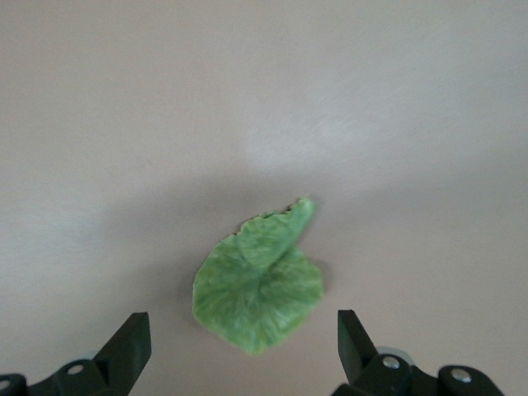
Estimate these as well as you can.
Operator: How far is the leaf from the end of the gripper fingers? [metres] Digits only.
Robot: 0.135
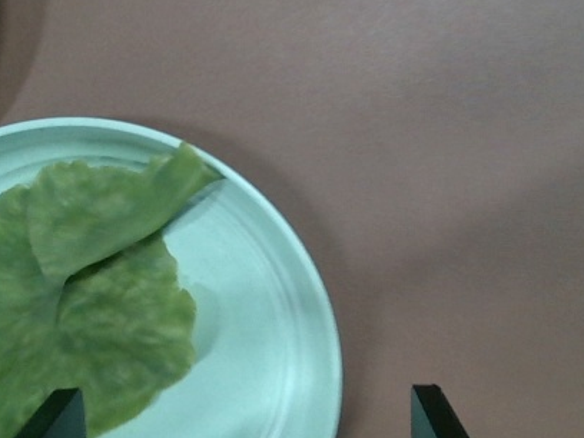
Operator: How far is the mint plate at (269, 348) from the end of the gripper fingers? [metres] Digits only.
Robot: 0.054
